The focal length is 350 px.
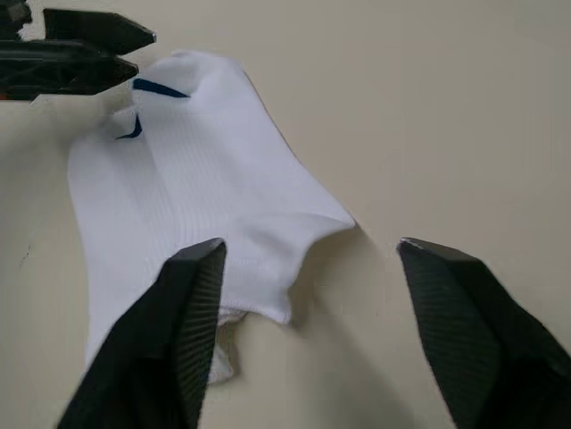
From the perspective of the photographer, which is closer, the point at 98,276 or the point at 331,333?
the point at 331,333

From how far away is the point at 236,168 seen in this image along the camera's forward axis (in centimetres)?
20.6

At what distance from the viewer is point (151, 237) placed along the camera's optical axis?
195 mm

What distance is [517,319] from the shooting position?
64 mm

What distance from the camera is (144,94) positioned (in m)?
0.260

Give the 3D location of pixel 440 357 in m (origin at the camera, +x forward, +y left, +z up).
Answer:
(0.079, -0.036, -0.033)

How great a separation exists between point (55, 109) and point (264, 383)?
290 mm

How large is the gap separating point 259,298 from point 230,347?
25mm

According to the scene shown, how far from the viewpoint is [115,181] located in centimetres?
22.8

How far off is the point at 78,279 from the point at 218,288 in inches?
5.64

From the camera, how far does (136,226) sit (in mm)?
202

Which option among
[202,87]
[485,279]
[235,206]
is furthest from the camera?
[202,87]

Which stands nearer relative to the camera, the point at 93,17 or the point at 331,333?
the point at 331,333

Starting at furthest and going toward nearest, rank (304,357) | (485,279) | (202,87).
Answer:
(202,87)
(304,357)
(485,279)

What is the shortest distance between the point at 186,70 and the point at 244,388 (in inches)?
8.77

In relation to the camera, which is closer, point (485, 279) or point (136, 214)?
point (485, 279)

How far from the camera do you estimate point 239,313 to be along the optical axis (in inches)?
6.31

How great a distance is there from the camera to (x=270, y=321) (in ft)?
0.514

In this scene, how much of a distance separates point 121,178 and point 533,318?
228 mm

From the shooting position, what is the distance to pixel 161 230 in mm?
196

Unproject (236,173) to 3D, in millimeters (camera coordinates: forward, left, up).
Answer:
(204, 27, 24)

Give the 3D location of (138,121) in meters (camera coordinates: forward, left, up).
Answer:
(0.251, 0.104, 0.068)
